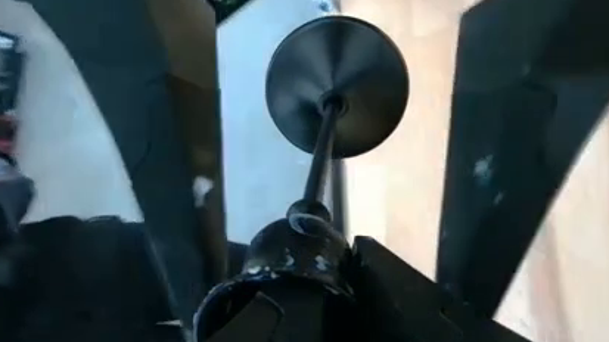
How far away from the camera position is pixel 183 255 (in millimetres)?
94

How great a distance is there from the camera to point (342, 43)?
156 millimetres

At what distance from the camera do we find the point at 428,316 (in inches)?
2.67

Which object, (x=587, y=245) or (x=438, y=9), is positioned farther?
(x=438, y=9)

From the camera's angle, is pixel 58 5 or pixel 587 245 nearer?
pixel 58 5

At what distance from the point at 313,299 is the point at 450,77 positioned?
0.39 meters

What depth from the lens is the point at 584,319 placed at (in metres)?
0.31

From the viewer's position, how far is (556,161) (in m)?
0.08

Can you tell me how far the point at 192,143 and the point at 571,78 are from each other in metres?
0.06

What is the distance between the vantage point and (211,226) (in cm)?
9.3

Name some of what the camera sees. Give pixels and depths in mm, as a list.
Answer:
- stem [322, 148]: 137 mm

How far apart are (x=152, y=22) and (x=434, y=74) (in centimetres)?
40.0

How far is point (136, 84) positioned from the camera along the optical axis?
0.251 feet

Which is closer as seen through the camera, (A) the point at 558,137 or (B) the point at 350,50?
(A) the point at 558,137

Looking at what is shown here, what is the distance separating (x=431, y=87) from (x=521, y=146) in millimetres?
369

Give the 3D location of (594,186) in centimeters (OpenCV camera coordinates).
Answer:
(19.4, 1.1, 32.1)

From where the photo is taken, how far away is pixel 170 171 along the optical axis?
0.09m

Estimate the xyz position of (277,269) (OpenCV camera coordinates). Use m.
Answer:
(-0.005, 0.017, 0.082)
